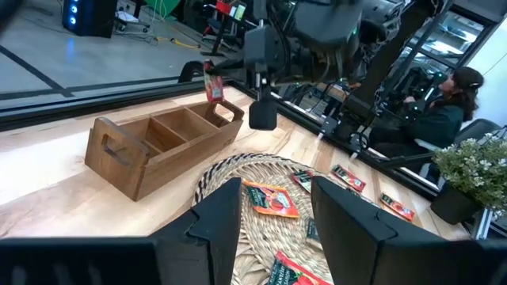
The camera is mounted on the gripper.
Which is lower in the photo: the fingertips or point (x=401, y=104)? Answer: the fingertips
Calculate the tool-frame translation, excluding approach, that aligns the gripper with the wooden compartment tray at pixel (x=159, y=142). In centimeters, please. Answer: 14.2 cm left and 6.1 cm down
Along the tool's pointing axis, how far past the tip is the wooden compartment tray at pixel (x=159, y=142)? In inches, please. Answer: 9.3 in
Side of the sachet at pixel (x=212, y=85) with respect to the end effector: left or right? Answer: left
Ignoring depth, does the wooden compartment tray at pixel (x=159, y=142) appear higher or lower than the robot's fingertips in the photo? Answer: higher
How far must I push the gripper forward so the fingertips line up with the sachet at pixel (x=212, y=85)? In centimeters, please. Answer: 31.7 cm
